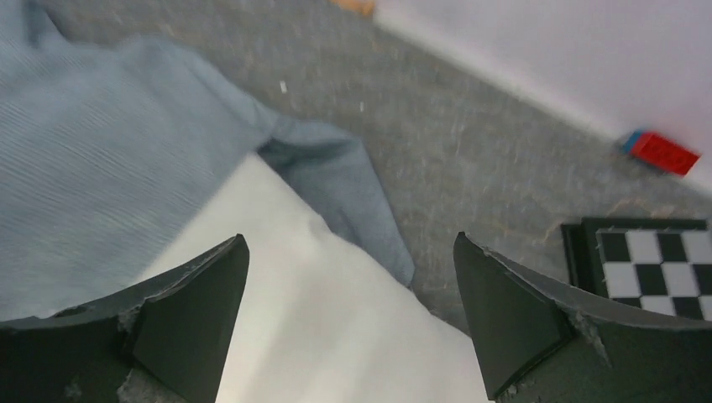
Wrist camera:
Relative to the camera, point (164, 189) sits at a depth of 21.6 cm.
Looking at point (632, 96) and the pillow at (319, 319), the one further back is point (632, 96).
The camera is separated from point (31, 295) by 17.4 cm.
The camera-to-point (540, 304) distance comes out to 8.2 cm.
